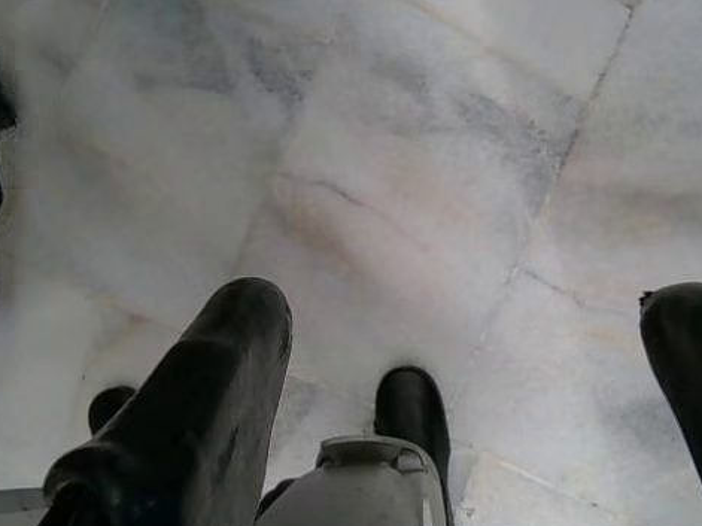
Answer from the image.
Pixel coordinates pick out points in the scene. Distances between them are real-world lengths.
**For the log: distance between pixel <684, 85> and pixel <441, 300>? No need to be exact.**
322 mm or so.

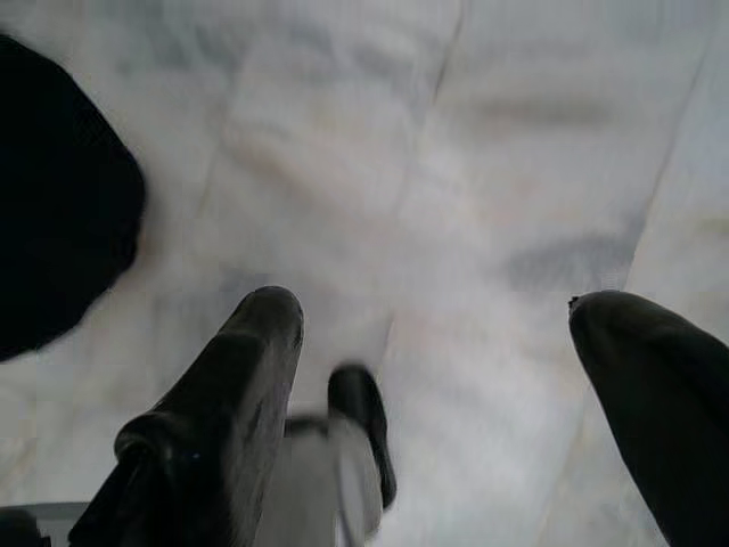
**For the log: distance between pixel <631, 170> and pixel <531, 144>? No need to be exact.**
132 mm or so.

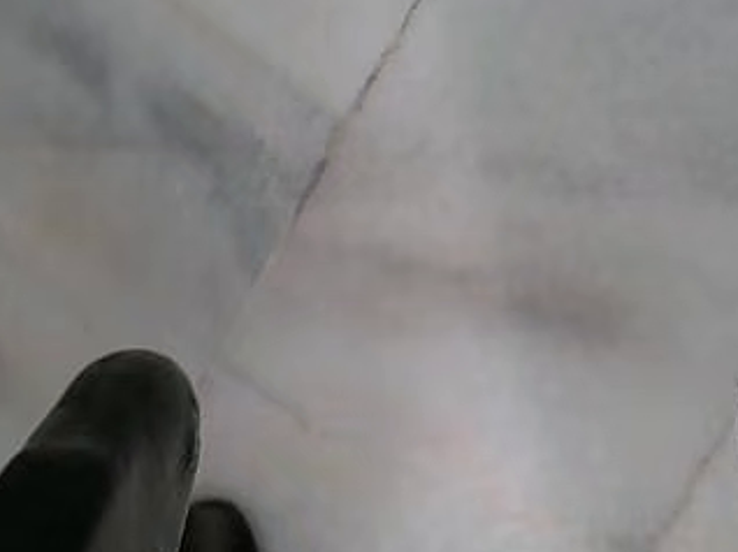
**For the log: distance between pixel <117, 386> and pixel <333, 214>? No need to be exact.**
521 mm or so.

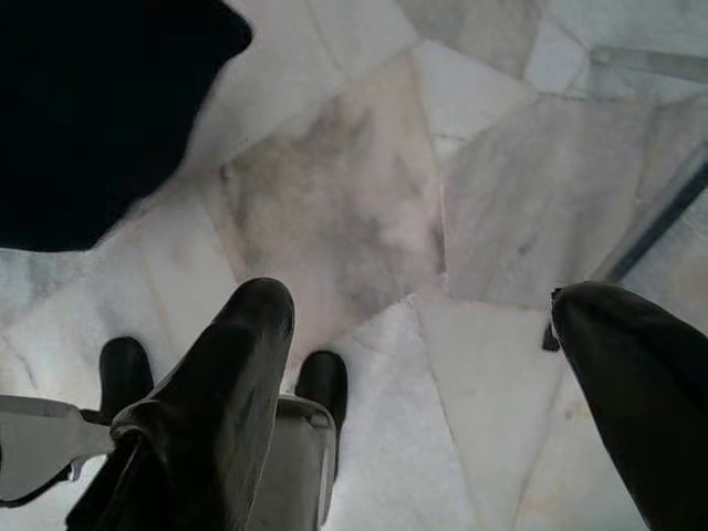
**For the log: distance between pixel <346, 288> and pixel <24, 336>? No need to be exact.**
462 mm or so.

